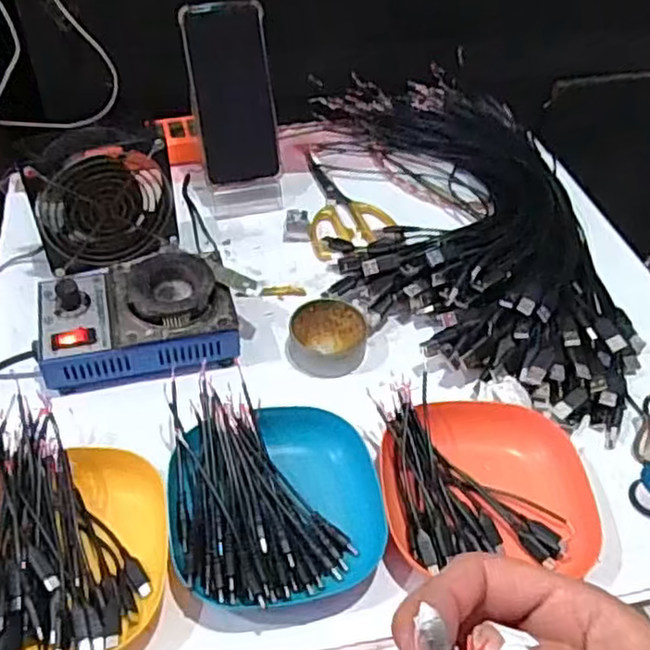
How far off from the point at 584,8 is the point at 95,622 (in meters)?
0.792

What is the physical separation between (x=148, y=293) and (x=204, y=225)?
16.3 cm

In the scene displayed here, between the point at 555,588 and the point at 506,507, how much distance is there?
0.232 meters

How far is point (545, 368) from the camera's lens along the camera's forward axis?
523mm

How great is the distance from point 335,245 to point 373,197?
0.108 meters

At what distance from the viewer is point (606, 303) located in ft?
1.997

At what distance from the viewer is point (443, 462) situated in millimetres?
477

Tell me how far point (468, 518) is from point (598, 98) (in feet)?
3.226

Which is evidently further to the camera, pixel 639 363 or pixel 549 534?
pixel 639 363

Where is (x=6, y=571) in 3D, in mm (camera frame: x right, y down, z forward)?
(-190, 147, 402)

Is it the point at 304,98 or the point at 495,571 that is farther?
the point at 304,98

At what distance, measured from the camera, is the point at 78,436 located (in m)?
0.498

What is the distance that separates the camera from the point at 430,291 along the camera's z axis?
23.05 inches

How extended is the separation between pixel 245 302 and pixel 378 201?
0.656ft

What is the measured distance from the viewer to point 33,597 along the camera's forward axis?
0.397 meters

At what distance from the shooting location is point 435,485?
1.519 ft

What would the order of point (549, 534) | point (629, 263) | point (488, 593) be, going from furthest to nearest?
point (629, 263)
point (549, 534)
point (488, 593)

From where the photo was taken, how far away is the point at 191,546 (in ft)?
1.392

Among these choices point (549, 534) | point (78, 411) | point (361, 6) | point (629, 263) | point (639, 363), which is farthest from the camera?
point (361, 6)

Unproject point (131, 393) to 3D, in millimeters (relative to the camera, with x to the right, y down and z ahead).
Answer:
(-153, 54, 536)

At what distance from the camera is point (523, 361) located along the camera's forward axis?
524 mm

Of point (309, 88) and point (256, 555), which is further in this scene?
point (309, 88)

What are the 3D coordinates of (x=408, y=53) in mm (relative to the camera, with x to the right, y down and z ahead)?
(95, -308, 787)
